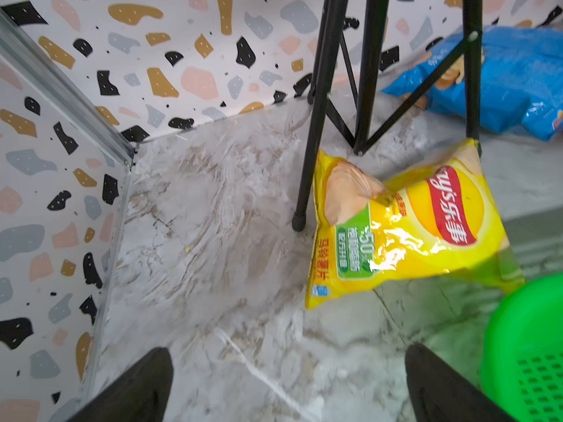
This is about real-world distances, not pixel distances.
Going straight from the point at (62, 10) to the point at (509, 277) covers 0.572 m.
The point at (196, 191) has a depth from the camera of 0.379 m.
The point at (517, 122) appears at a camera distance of 0.260 m.
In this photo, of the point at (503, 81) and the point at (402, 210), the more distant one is the point at (503, 81).
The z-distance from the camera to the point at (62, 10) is 0.321 m.
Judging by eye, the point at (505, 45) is 0.290 m from the camera.
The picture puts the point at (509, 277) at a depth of 0.207 m.
